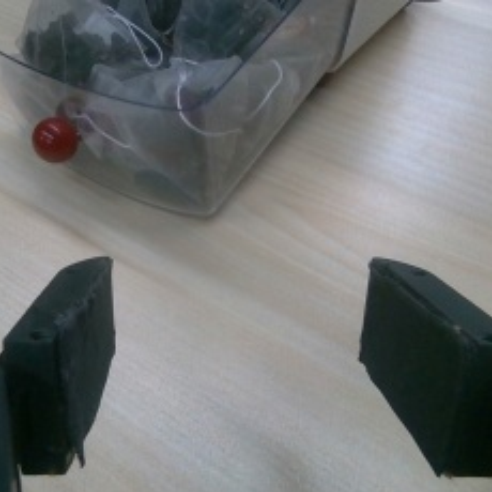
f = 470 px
how wide is the small red knob located at (56, 137), more than 40 millimeters? no
i need the depth for the small red knob located at (56, 137)
Give it in millimetres. Tell me briefly. Looks like 176 millimeters.
